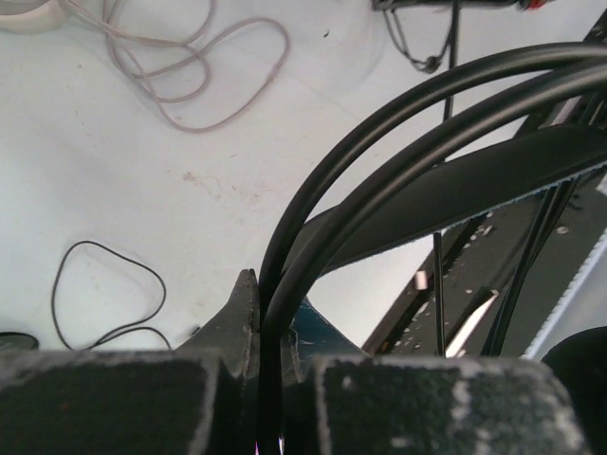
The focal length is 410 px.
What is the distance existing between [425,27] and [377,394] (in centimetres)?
55.8

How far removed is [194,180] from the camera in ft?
1.498

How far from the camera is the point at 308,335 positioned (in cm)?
8.6

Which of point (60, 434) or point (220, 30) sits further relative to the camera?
point (220, 30)

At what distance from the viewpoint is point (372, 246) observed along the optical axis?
0.100 metres

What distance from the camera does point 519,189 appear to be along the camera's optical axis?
99mm

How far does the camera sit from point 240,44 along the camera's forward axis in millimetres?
482

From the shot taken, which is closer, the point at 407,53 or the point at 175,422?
the point at 175,422

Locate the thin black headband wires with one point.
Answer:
(405, 114)

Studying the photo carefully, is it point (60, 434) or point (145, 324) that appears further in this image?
point (145, 324)

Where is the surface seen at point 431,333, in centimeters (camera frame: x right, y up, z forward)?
(14.0, -11.7, 45.7)

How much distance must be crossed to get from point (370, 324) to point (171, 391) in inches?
17.36

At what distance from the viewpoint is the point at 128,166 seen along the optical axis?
1.482 ft

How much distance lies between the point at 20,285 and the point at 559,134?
1.637 ft

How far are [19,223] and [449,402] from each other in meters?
0.518

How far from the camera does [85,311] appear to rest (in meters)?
0.428

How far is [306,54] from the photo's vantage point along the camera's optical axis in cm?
48.8

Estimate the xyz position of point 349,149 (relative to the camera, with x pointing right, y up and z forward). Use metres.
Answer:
(0.011, 0.020, 0.104)
